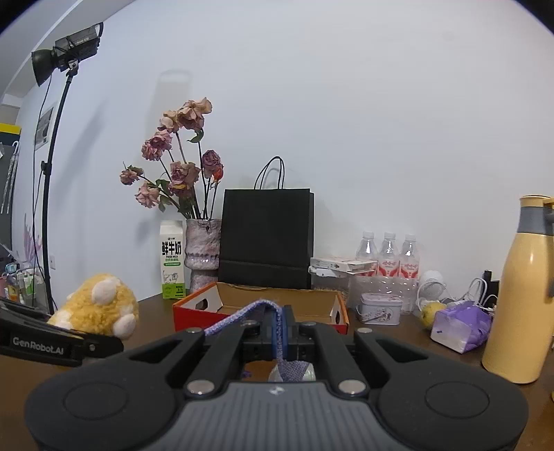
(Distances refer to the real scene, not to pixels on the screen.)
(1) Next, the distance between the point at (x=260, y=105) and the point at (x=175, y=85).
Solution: 43.2 centimetres
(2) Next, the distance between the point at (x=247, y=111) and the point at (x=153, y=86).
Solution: 53.7 centimetres
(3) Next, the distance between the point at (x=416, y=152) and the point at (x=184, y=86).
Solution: 89.6 centimetres
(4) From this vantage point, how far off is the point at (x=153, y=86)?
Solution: 88.6 centimetres
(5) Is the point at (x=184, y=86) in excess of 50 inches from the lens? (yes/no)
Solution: no
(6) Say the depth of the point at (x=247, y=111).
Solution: 78.3 centimetres
